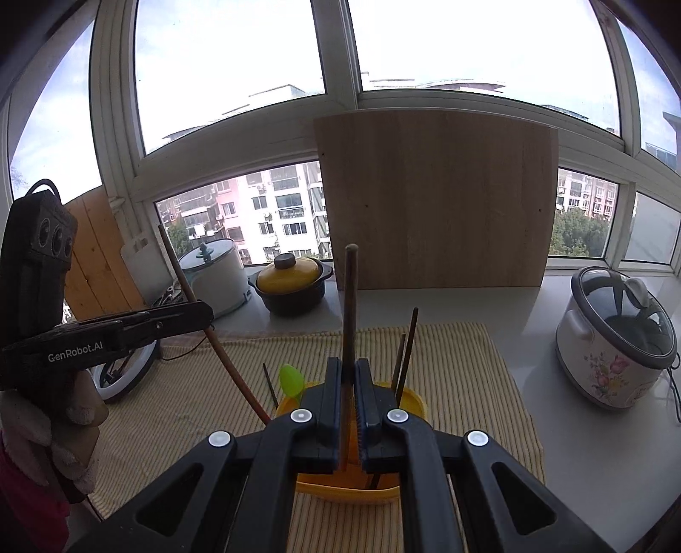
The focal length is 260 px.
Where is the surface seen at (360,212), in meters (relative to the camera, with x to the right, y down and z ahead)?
(0.040, -0.179, 0.542)

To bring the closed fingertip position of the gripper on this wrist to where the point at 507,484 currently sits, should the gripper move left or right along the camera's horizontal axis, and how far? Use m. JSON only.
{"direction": "right", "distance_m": 0.045}

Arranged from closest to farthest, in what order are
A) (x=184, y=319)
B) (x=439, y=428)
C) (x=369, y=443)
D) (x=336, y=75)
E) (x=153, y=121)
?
(x=369, y=443)
(x=184, y=319)
(x=439, y=428)
(x=336, y=75)
(x=153, y=121)

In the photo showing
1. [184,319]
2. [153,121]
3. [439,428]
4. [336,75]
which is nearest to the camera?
[184,319]

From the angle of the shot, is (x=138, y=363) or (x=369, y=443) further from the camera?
(x=138, y=363)

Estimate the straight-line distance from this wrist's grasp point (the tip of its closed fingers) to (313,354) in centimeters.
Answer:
36.0

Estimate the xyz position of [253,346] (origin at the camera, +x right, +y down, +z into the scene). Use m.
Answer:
(-0.182, 0.105, 0.512)

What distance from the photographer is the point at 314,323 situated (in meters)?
0.56

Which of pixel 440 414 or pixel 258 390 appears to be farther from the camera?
pixel 258 390

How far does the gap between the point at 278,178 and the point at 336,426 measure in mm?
661

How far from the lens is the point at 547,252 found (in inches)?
19.85

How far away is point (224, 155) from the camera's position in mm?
526

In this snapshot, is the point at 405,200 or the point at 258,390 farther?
the point at 405,200

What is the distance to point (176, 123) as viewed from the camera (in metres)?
0.50

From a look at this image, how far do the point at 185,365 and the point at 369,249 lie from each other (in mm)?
488

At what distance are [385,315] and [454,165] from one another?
353mm

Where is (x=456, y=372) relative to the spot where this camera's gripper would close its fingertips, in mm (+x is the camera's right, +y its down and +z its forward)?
(191, 93, 268)

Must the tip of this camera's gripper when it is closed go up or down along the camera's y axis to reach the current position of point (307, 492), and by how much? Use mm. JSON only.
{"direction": "down", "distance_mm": 125}

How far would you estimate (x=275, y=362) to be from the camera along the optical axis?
1.553ft

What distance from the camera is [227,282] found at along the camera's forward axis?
596 mm

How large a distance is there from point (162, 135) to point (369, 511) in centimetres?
95.5

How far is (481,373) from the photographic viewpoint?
1.254 ft

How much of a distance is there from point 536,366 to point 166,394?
2.356 feet

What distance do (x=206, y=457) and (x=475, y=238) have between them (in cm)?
60.8

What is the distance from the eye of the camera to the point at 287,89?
45.2 centimetres

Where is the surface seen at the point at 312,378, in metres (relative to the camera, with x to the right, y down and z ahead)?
(-0.052, 0.143, 0.433)

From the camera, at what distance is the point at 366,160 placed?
480mm
